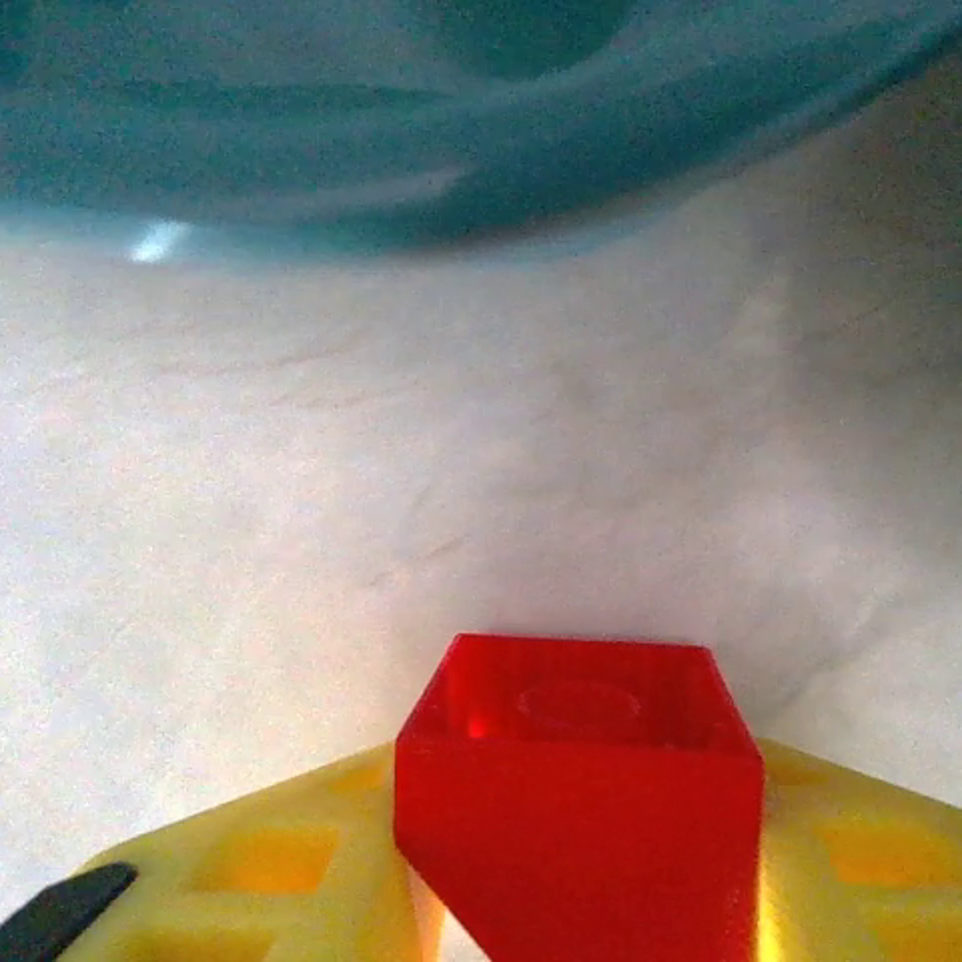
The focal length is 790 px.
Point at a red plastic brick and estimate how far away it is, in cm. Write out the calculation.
Location: (580, 780)
Edge pixels: (395, 798), (762, 798)
Size in pixels = 762 - 395 = 367 px
Actual size ≈ 3.1 cm
Depth = focal length * actual size / size in pixels = 790 * 3.1 / 367 = 6.7 cm
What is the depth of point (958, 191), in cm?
9.4
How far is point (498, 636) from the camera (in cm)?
9.6
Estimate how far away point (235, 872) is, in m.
0.068
